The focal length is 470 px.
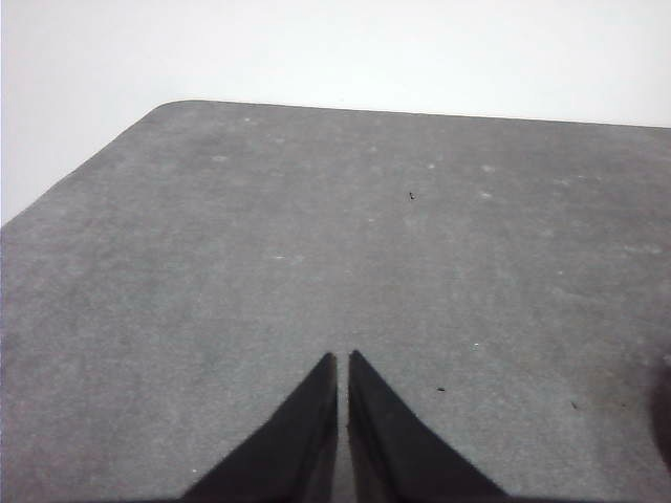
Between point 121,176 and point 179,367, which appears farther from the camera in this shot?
point 121,176

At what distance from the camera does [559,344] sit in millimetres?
304

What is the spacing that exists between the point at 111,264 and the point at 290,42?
0.438 meters

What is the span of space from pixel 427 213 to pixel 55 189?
0.354 metres

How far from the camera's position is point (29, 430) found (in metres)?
0.235

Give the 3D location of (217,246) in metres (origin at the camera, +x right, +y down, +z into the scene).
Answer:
(-0.101, -0.004, 0.383)

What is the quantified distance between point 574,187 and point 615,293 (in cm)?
19.4

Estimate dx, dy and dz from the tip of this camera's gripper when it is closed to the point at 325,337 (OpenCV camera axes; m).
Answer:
(-0.012, 0.025, 0.176)

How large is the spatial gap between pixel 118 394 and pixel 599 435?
0.831ft

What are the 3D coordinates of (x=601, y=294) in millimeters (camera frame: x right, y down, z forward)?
(188, 31, 350)

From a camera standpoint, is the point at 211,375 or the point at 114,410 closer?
the point at 114,410

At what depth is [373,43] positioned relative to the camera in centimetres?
65.7

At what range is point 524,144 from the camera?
617 mm

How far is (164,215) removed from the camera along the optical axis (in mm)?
421

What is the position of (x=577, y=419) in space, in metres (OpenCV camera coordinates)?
(0.125, 0.090, 0.256)

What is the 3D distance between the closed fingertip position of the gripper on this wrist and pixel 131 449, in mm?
161

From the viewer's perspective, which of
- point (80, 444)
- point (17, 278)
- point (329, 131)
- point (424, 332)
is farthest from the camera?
point (329, 131)

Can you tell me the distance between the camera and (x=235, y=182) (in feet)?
1.587

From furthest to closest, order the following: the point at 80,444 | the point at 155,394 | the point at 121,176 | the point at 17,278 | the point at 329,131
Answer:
the point at 329,131, the point at 121,176, the point at 17,278, the point at 155,394, the point at 80,444

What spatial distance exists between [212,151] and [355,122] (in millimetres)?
213

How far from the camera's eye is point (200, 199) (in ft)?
1.474

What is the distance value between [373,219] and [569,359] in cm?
20.2

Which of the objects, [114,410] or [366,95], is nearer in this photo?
[114,410]

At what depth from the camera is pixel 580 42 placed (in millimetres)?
649

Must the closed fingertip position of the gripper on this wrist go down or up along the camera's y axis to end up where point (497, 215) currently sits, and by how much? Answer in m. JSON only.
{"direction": "up", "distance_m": 0.064}

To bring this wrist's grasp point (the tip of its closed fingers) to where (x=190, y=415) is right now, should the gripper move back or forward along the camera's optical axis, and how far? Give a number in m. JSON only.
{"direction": "forward", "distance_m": 0.124}

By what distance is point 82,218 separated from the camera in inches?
16.20
